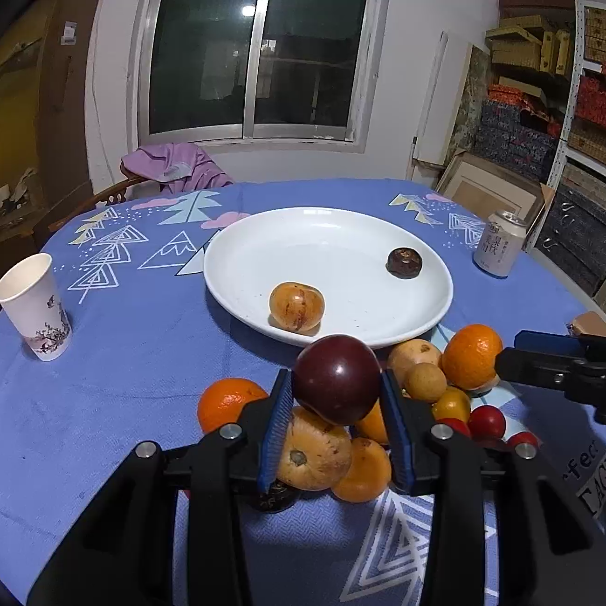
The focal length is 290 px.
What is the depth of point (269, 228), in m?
0.349
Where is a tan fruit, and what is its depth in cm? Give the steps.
Location: (296, 306)
Edges: (268, 299), (323, 315)
Size in pixels = sqrt((323 - 268)^2 + (315 - 299)^2) = 57 px
Physical size ≈ 4.4 cm
Distance from the camera = focal length * physical size / size in pixels = 290 * 4.4 / 57 = 22.4 cm
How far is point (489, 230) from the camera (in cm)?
36.1
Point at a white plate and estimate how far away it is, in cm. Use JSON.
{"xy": [245, 243], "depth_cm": 32.0}
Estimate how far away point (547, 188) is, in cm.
90.0
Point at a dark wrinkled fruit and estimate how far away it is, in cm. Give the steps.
Location: (404, 263)
Edges: (387, 259), (421, 267)
Size in pixels = sqrt((421 - 387)^2 + (267 - 259)^2) = 35 px
Physical size ≈ 4.0 cm
Distance from the camera = focal length * physical size / size in pixels = 290 * 4.0 / 35 = 33.1 cm
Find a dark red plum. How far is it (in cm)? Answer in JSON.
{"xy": [336, 379], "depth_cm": 11.1}
